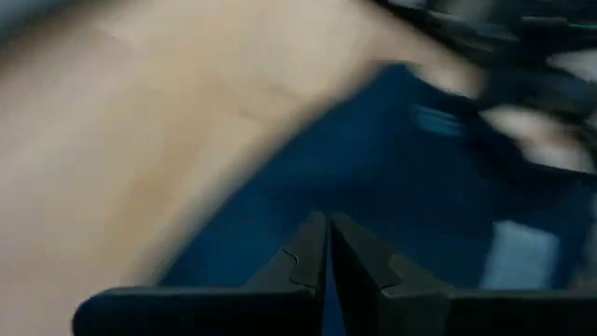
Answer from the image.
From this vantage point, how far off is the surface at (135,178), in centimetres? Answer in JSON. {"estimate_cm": 22.2}
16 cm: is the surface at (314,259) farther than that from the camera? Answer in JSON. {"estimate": false}
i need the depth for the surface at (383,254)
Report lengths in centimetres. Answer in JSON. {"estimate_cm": 7.2}
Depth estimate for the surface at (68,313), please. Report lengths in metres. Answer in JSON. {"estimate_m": 0.177}
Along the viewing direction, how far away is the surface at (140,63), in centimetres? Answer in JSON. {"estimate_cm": 26.7}
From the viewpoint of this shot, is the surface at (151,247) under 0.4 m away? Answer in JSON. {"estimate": true}
